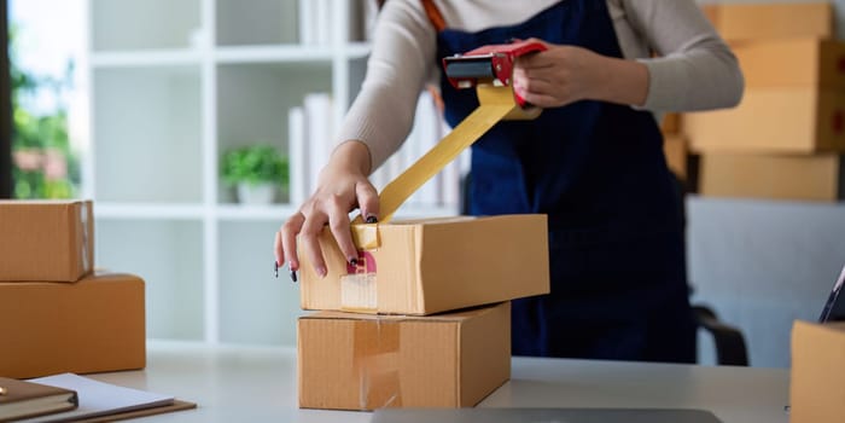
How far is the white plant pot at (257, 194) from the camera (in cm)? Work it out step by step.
Edges: (237, 194), (276, 194)
True size: about 9.9 cm
Apparent size = 276 - 237 = 39 px
Focal length: about 1650 px
Depth = focal length * true size / apparent size = 1650 * 9.9 / 39 = 418.8 cm
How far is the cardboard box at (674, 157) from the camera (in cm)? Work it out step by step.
Edges: (678, 134), (678, 178)
True size: about 10.5 cm
Apparent size = 178 - 134 = 44 px
Depth = focal length * true size / apparent size = 1650 * 10.5 / 44 = 393.8 cm
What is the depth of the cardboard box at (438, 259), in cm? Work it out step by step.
Edges: (299, 273), (548, 260)
True size: about 30.4 cm
Apparent size = sqrt((548 - 299)^2 + (273 - 260)^2) = 249 px
Depth = focal length * true size / apparent size = 1650 * 30.4 / 249 = 201.4 cm
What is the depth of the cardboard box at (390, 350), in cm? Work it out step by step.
Edges: (296, 365), (510, 354)
True size: about 25.5 cm
Apparent size = sqrt((510 - 296)^2 + (365 - 354)^2) = 214 px
Depth = focal length * true size / apparent size = 1650 * 25.5 / 214 = 196.6 cm
